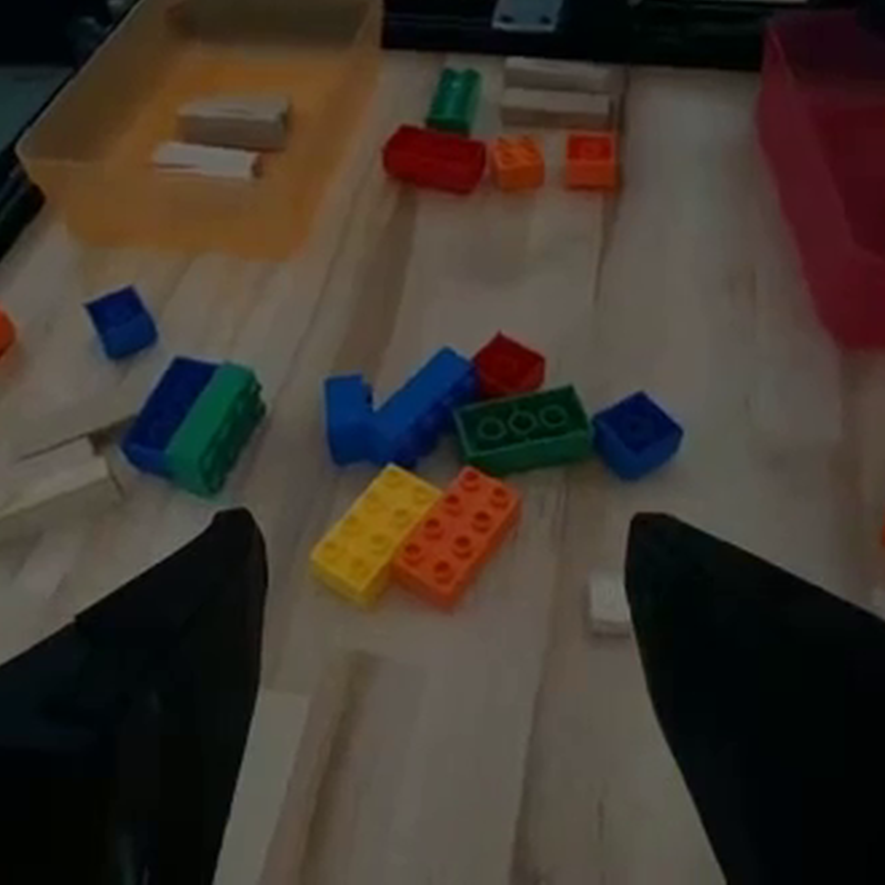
Edge to edge, the blue brick at 636,433 spans 3.9 cm.
The z-distance from the camera to the blue brick at 636,433 is 42.7 cm.
The orange tray at 221,36 sits 72.1 cm from the camera.
